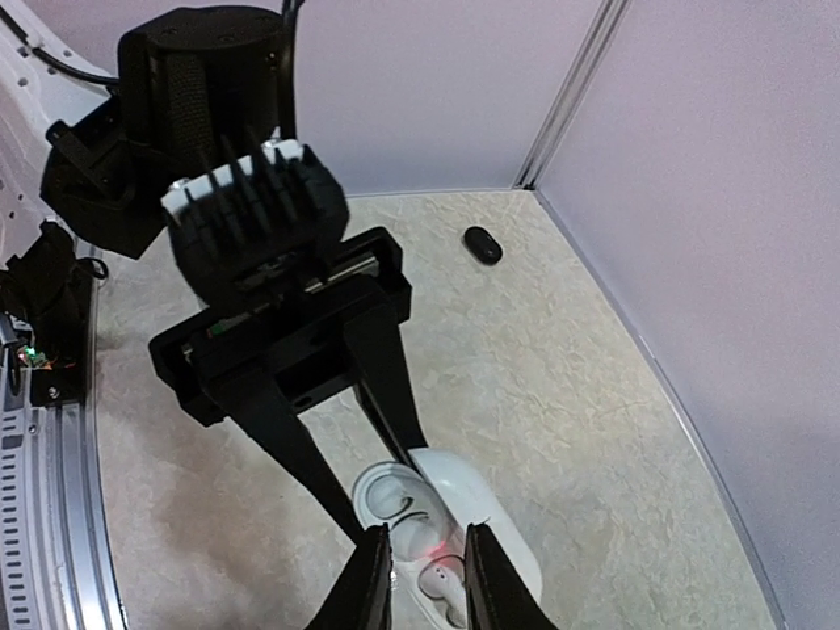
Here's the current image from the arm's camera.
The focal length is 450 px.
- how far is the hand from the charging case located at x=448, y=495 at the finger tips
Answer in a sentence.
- The distance separating the charging case from the fingertips is 0.021 meters.
